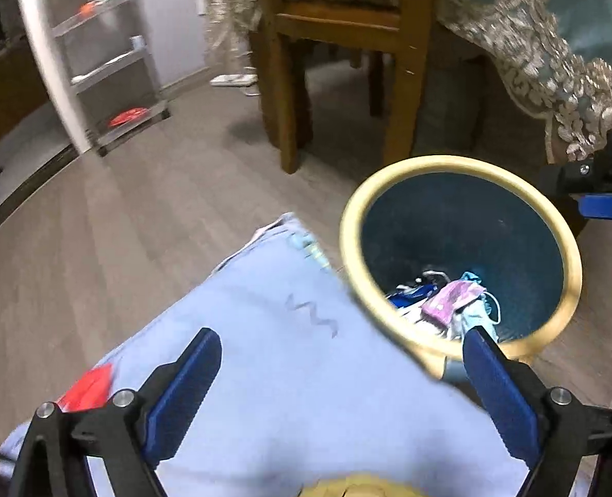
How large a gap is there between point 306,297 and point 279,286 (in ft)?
0.096

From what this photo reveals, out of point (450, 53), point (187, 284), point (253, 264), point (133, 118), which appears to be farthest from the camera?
point (133, 118)

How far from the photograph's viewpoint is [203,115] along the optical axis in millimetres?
1103

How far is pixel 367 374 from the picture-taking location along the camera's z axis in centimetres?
24.4

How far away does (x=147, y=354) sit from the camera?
276 mm

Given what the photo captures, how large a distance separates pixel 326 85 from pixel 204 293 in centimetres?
108.6

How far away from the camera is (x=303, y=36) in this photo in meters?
0.477

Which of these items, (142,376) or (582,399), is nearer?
(142,376)

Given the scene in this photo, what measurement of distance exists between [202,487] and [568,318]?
1.162ft

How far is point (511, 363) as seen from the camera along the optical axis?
78 millimetres

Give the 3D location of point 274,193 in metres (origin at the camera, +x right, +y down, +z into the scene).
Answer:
(-0.079, -0.134, 0.764)

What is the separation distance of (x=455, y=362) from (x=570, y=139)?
29.2 centimetres

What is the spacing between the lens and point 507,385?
7.1cm

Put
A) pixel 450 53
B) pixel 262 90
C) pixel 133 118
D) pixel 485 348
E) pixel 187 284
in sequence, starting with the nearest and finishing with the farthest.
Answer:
1. pixel 485 348
2. pixel 450 53
3. pixel 187 284
4. pixel 262 90
5. pixel 133 118

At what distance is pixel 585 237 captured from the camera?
21.85 inches

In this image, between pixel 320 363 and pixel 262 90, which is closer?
pixel 320 363

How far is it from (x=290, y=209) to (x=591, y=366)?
73.0 centimetres

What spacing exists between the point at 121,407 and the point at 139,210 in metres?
0.853

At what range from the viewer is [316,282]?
0.993 feet

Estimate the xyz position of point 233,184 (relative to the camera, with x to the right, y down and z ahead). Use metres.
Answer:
(-0.191, -0.164, 0.802)

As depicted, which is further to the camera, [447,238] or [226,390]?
[447,238]

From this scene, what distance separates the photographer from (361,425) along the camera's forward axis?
0.717 ft

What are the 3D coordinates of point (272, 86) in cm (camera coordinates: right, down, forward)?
(-8.9, -38.6, 69.2)
